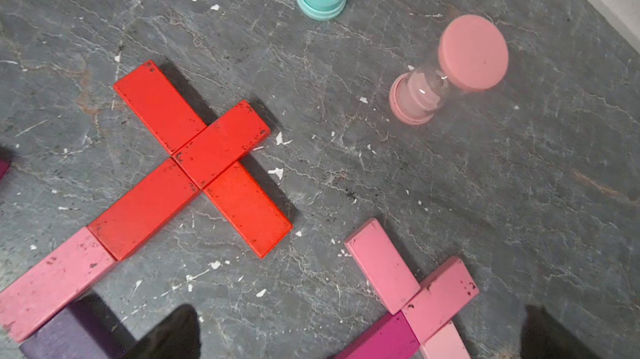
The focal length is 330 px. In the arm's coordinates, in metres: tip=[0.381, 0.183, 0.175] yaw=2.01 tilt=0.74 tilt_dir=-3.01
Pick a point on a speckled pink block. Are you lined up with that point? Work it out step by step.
Speckled pink block: at (447, 358)
Going straight down, the gripper lands at: (310, 257)
Gap right in the picture ≈ 0.101 m
Gap up in the picture ≈ -0.066 m
Picture right, in the arm's axes = (cos(yaw), sin(yaw)) = (cos(2.01), sin(2.01)) = (-0.425, 0.905)
Picture up, in the arm's axes = (-sin(yaw), cos(yaw)) = (-0.905, -0.425)
Move = gap right × picture right + gap up × picture up = 0.101 × (-0.425, 0.905) + (-0.066) × (-0.905, -0.425) = (0.017, 0.119) m
Target = tip + move = (0.381, 0.183) + (0.017, 0.119) = (0.398, 0.302) m
Distance to move = √(0.017² + 0.119²) = 0.120 m
Lined up (within 0.02 m)? 0.120 ≥ 0.02, so no
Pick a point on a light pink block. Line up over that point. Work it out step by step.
Light pink block: at (375, 253)
Going straight down, the gripper lands at: (310, 257)
Gap right in the picture ≈ 0.045 m
Gap up in the picture ≈ 0.003 m
Picture right, in the arm's axes = (cos(yaw), sin(yaw)) = (cos(2.01), sin(2.01)) = (-0.425, 0.905)
Picture up, in the arm's axes = (-sin(yaw), cos(yaw)) = (-0.905, -0.425)
Move = gap right × picture right + gap up × picture up = 0.045 × (-0.425, 0.905) + 0.003 × (-0.905, -0.425) = (-0.022, 0.039) m
Target = tip + move = (0.381, 0.183) + (-0.022, 0.039) = (0.359, 0.222) m
Distance to move = √((-0.022)² + 0.039²) = 0.045 m
Lined up to begin with (within 0.02 m)? 0.045 ≥ 0.02, so no
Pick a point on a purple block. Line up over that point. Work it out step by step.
Purple block: at (371, 358)
Going straight down, the gripper lands at: (310, 257)
Gap right in the picture ≈ 0.044 m
Gap up in the picture ≈ -0.062 m
Picture right, in the arm's axes = (cos(yaw), sin(yaw)) = (cos(2.01), sin(2.01)) = (-0.425, 0.905)
Picture up, in the arm's axes = (-sin(yaw), cos(yaw)) = (-0.905, -0.425)
Move = gap right × picture right + gap up × picture up = 0.044 × (-0.425, 0.905) + (-0.062) × (-0.905, -0.425) = (0.037, 0.066) m
Target = tip + move = (0.381, 0.183) + (0.037, 0.066) = (0.418, 0.249) m
Distance to move = √(0.037² + 0.066²) = 0.076 m
Lined up to begin with (within 0.02 m)? 0.076 ≥ 0.02, so no
